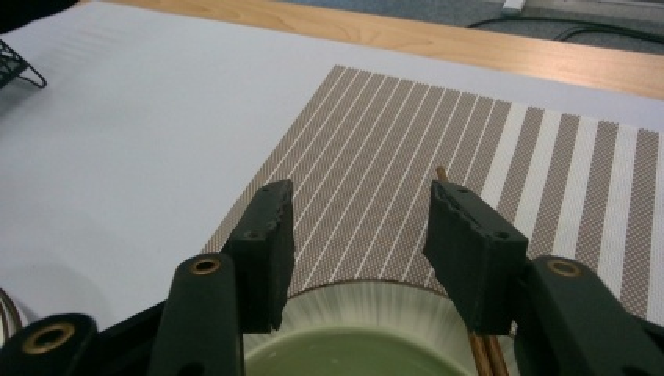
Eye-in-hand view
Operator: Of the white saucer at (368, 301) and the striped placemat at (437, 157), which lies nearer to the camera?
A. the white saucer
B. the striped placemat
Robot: A. the white saucer
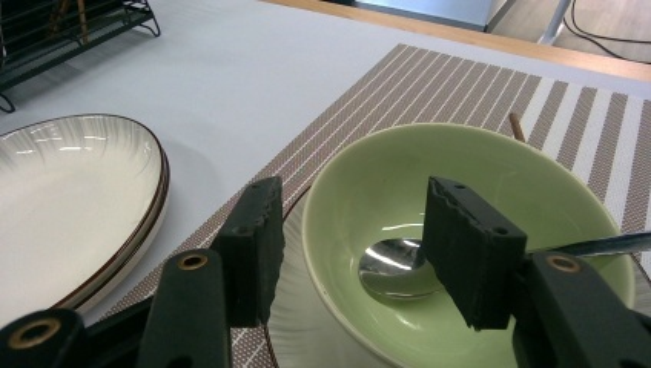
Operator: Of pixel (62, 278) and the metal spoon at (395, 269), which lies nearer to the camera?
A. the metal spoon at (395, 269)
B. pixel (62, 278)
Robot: A. the metal spoon at (395, 269)
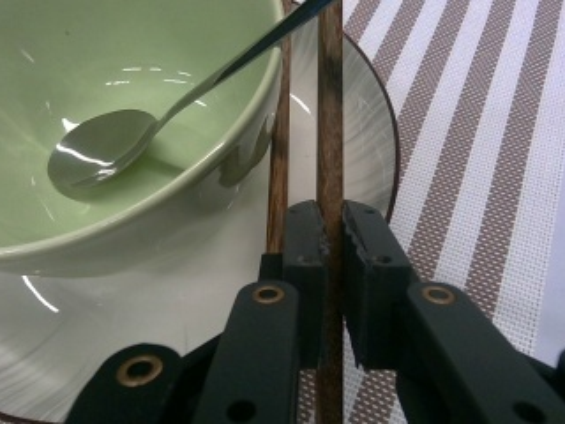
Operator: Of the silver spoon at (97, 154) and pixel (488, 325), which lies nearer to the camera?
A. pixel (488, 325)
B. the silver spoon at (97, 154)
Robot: A. pixel (488, 325)
